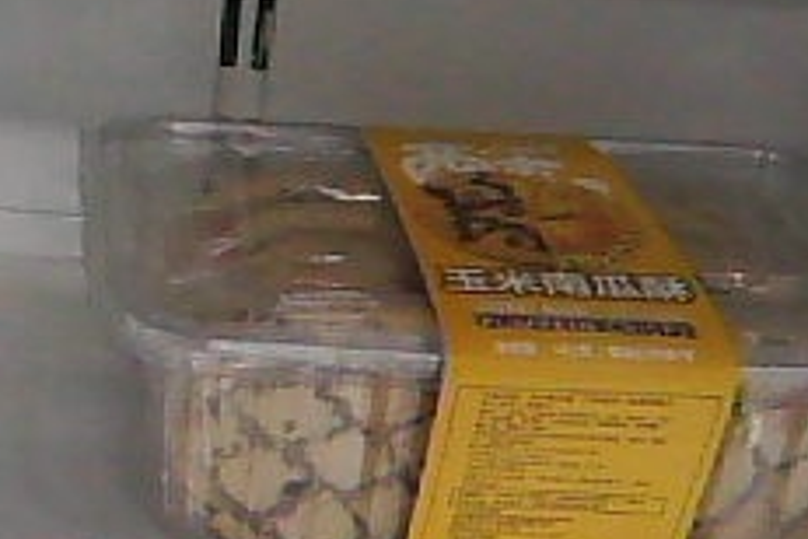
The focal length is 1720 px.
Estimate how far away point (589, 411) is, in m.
0.411
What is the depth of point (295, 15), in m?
0.596
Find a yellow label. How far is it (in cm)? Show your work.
Location: (589, 397)
Endpoints: (444, 371), (737, 354)
Apparent size = √((737 - 444)² + (371 - 354)²) = 293 px
Physical size ≈ 7.0 cm
Distance from the camera = focal length · physical size / apparent size = 1720 · 7.0 / 293 = 41.1 cm
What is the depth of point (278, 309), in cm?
42.4
